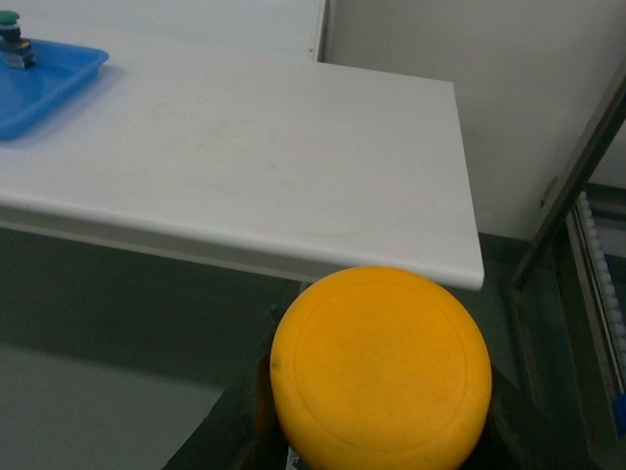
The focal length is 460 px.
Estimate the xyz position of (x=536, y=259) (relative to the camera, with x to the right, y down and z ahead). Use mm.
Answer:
(616, 68, 1251)

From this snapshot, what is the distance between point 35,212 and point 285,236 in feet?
0.90

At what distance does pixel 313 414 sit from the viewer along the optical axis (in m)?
0.07

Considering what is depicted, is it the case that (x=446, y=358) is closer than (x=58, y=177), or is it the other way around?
(x=446, y=358)

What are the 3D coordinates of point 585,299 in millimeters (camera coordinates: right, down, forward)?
(620, 147, 1028)

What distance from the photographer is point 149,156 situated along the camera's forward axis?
1.875 feet

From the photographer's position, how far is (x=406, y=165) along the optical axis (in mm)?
609

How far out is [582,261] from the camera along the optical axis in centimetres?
109.0

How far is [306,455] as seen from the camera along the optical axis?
6.9cm

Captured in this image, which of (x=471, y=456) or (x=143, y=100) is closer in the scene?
(x=471, y=456)

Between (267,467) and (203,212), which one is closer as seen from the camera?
(267,467)

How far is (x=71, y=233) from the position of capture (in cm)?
52.0

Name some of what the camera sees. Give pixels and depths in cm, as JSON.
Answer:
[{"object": "yellow button", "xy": [380, 375], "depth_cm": 7.2}, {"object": "metal rack", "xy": [583, 248], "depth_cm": 116.2}]

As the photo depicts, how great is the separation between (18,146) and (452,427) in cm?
63.5

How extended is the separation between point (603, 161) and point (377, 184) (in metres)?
0.97

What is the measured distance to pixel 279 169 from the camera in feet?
1.89

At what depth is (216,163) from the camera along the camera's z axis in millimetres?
573

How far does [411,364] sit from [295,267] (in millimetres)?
432
